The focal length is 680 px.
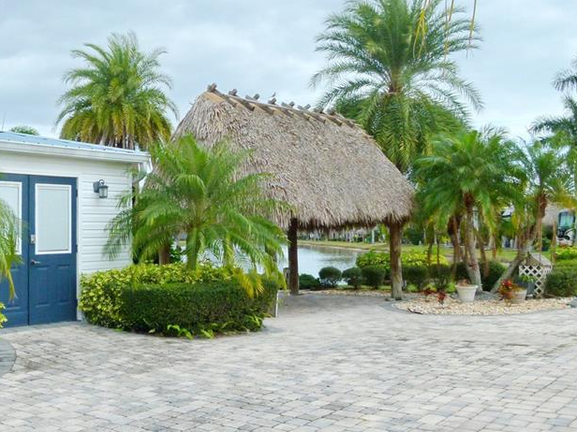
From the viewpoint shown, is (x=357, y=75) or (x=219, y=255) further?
(x=357, y=75)

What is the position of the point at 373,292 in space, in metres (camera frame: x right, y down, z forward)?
(2.33, 2.11, 19.25)

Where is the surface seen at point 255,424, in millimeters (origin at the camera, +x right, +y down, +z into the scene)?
(-276, 1692, 5554)

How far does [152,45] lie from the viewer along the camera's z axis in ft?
86.1

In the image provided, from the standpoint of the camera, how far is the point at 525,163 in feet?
51.4

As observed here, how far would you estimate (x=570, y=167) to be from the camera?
15.8 meters

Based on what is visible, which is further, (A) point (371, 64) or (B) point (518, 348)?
(A) point (371, 64)

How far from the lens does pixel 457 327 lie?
38.4 feet

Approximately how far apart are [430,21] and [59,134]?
1502cm

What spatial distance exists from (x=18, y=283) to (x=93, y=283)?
1.14 meters

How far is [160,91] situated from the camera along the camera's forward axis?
26.3 meters

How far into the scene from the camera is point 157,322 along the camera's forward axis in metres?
9.78

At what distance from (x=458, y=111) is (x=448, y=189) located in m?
8.58

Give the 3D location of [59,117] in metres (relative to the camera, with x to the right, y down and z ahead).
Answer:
(-9.06, -3.91, 26.09)

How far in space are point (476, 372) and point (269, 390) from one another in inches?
98.9

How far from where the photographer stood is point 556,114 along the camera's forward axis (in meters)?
31.9

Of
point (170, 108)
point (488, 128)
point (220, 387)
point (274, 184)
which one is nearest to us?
point (220, 387)

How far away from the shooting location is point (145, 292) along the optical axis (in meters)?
9.81

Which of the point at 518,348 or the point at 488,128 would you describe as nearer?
the point at 518,348

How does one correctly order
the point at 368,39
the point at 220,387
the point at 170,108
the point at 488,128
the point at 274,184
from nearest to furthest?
the point at 220,387
the point at 274,184
the point at 488,128
the point at 368,39
the point at 170,108

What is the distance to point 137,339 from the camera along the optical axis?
9455 mm

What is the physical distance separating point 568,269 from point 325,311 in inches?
243

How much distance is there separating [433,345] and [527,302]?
6.33m
